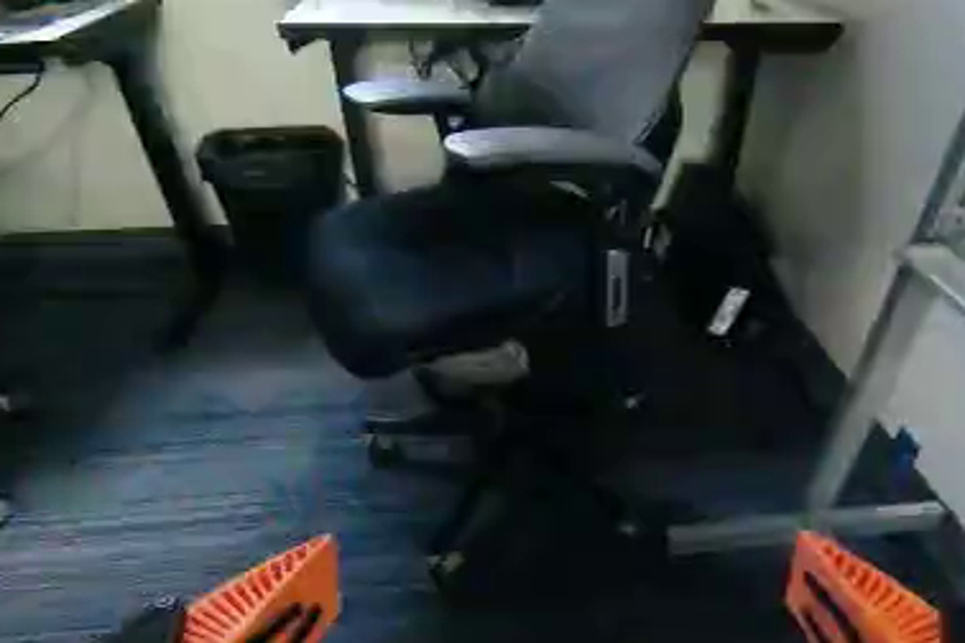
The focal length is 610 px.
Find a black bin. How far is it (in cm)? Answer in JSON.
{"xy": [279, 177], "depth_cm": 168.4}
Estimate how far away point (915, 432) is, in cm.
123.8
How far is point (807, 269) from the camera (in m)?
1.600
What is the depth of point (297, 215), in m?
1.781
